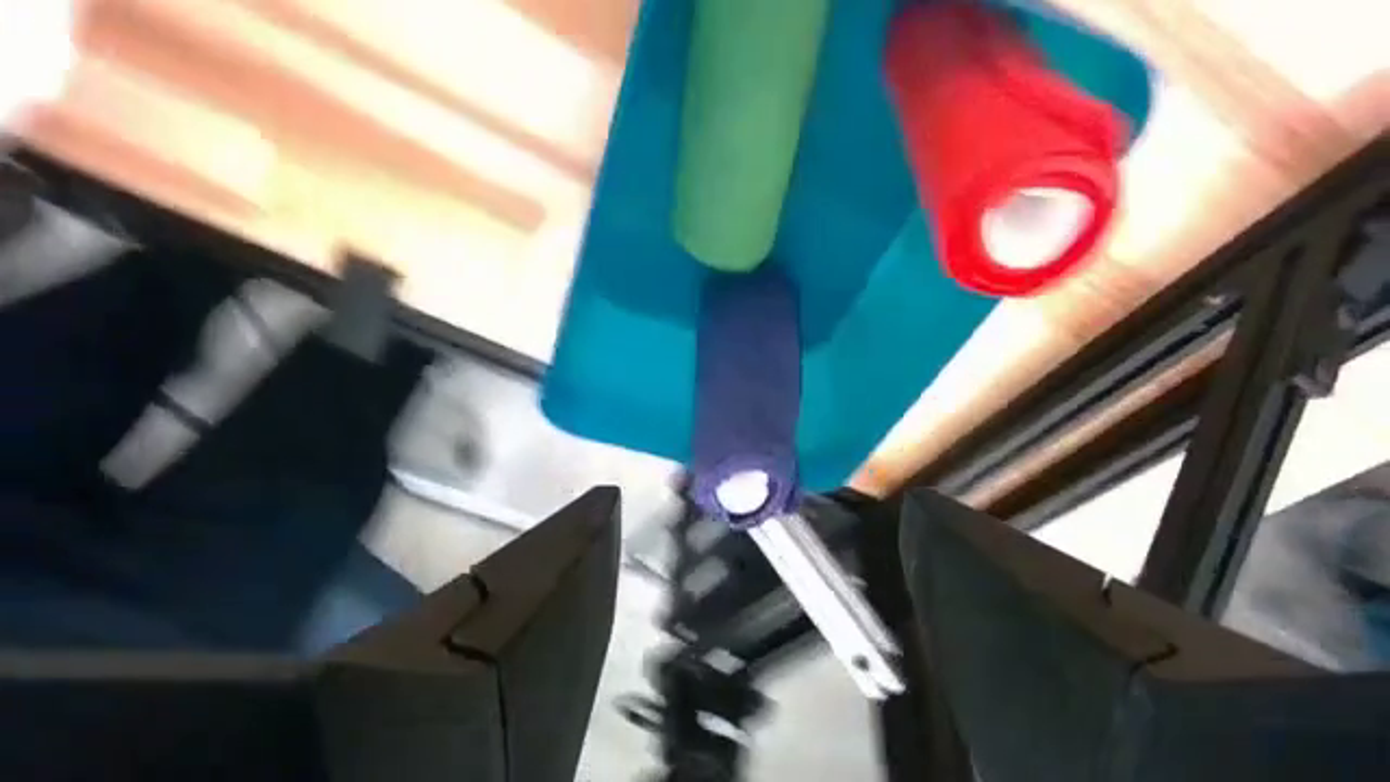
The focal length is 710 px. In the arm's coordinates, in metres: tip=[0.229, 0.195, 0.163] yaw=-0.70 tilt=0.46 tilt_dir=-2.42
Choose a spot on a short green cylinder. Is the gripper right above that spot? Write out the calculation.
Short green cylinder: at (739, 131)
Spot straight below the gripper: (769, 111)
Error right in the image ~ -0.008 m
Error up in the image ~ -0.006 m
Image right, in the arm's axes = (cos(yaw), sin(yaw)) = (cos(-0.70), sin(-0.70)) = (0.765, -0.644)
Image up, in the arm's axes = (-sin(yaw), cos(yaw)) = (0.644, 0.765)
Move = error right * image right + error up * image up = -0.008 * (0.765, -0.644) + (-0.006) * (0.644, 0.765) = (-0.010, 0.001) m
New position = tip + move = (0.229, 0.195) + (-0.010, 0.001) = (0.219, 0.196) m
Distance to move = sqrt((-0.010)**2 + 0.001**2) = 0.010 m
Lined up (within 0.02 m)? 0.010 < 0.02, so yes
